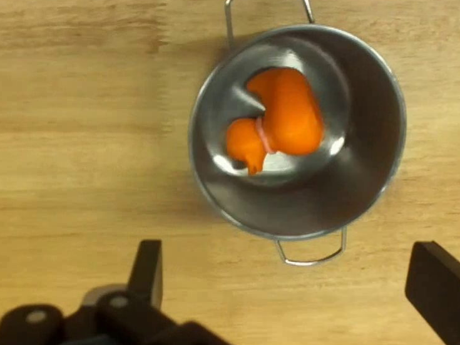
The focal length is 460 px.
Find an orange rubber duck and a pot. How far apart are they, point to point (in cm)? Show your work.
Orange rubber duck: pixel (294, 115), depth ≈ 23.0 cm
Pot: pixel (369, 125), depth ≈ 23.3 cm
Offset in the image plane ≈ 3.9 cm
Depth offset = 23.3 − 23.0 = 0.3 cm
Distance = √(offset in the image plane² + depth offset²) = √(3.9² + 0.3²) = 3.9 cm
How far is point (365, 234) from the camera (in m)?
0.293
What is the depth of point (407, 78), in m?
0.256
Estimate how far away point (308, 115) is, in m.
0.231
